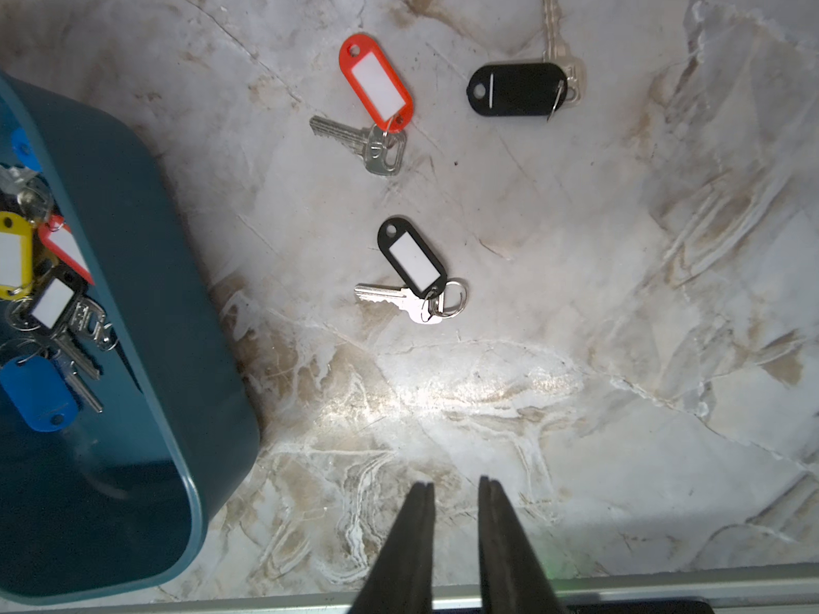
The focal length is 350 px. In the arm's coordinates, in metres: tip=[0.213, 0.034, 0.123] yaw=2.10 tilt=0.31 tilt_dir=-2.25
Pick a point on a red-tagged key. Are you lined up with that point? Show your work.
Red-tagged key: pixel (376, 88)
Going straight down, the gripper lands at: (481, 357)
Error right in the image ≈ -0.057 m
Error up in the image ≈ 0.135 m
Image right, in the arm's axes = (cos(yaw), sin(yaw)) = (cos(2.10), sin(2.10)) = (-0.505, 0.863)
Image up, in the arm's axes = (-sin(yaw), cos(yaw)) = (-0.863, -0.505)
Move = error right * image right + error up * image up = -0.057 * (-0.505, 0.863) + 0.135 * (-0.863, -0.505) = (-0.088, -0.117) m
Target = tip + move = (0.213, 0.034) + (-0.088, -0.117) = (0.125, -0.083) m
Distance to move = sqrt((-0.088)^2 + (-0.117)^2) = 0.146 m
Lined up (within 0.02 m)? 0.146 >= 0.02, so no
